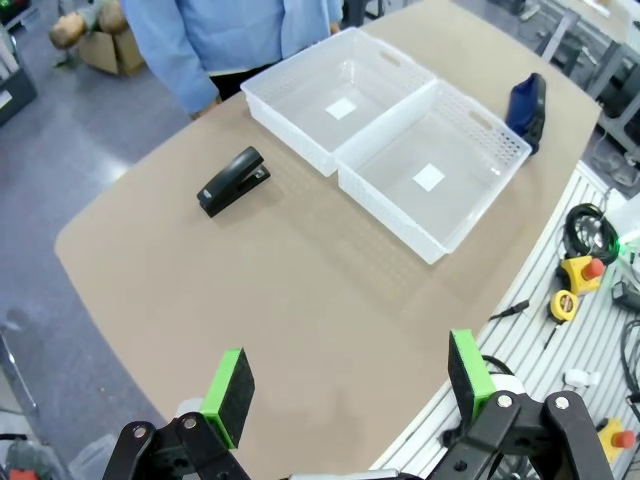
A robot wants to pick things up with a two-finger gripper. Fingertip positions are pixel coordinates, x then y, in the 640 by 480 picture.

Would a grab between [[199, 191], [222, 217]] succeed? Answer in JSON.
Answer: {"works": false, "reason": "off_balance"}

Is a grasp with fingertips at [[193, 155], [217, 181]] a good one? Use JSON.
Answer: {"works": false, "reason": "finger_hits_object"}

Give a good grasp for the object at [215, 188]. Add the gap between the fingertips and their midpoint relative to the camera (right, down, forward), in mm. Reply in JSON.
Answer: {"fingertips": [[221, 165], [249, 194]], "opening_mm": 72, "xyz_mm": [-132, -101, 534]}

